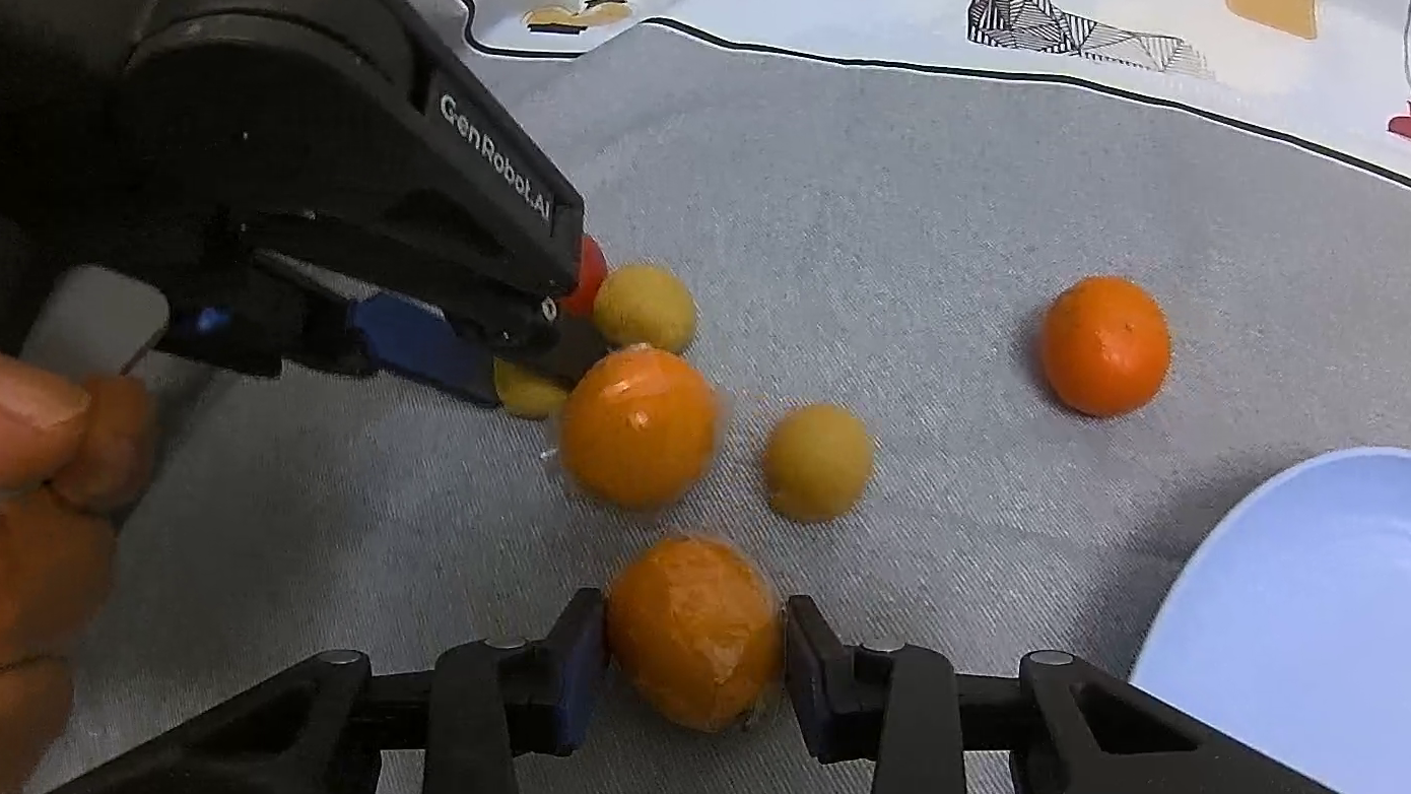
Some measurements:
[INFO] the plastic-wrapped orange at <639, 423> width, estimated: 37 millimetres
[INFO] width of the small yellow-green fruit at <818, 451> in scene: 28 millimetres
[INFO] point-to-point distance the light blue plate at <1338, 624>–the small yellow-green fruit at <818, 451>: 153 millimetres
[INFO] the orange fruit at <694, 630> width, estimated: 31 millimetres
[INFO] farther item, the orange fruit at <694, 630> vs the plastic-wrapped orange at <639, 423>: the plastic-wrapped orange
